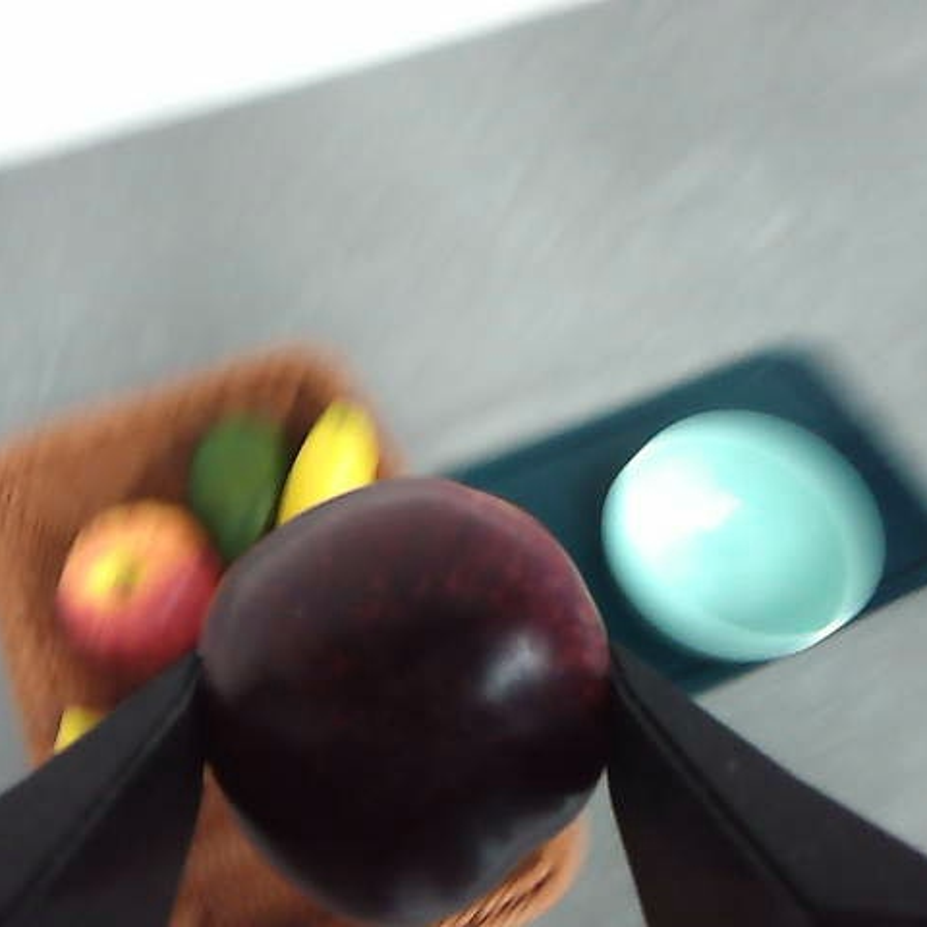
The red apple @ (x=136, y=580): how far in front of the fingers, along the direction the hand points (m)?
0.240 m

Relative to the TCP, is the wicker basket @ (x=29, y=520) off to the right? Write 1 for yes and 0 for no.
0

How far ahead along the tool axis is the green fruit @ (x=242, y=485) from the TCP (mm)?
288 mm

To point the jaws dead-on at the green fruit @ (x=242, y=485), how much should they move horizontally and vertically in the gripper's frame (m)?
0.081 m left, 0.087 m down

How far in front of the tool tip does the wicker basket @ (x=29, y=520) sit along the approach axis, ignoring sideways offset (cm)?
28.8 cm

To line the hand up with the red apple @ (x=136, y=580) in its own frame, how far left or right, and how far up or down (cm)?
12.1 cm left, 11.2 cm down

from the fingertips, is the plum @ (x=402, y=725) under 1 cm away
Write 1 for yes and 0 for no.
0

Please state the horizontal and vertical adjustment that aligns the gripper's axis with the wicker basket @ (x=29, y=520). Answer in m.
0.186 m left, 0.105 m down

